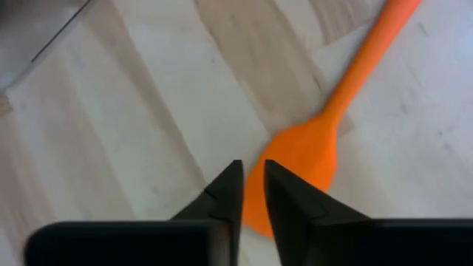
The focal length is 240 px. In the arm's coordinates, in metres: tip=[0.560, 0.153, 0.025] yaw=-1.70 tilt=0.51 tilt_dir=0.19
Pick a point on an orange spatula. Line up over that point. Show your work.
Orange spatula: pixel (310, 154)
Where the gripper would land: (262, 170)
Gap right in the image ≈ 0.025 m
Gap up in the image ≈ 0.008 m
Image right, in the arm's axes = (cos(yaw), sin(yaw)) = (cos(-1.70), sin(-1.70)) = (-0.129, -0.992)
Image up, in the arm's axes = (-sin(yaw), cos(yaw)) = (0.992, -0.129)
Move = gap right × image right + gap up × image up = 0.025 × (-0.129, -0.992) + 0.008 × (0.992, -0.129) = (0.005, -0.026) m
Target = tip + move = (0.560, 0.153) + (0.005, -0.026) = (0.565, 0.127) m
Distance to move = √(0.005² + (-0.026)²) = 0.026 m
Lined up already (within 0.02 m)? 0.026 ≥ 0.02, so no
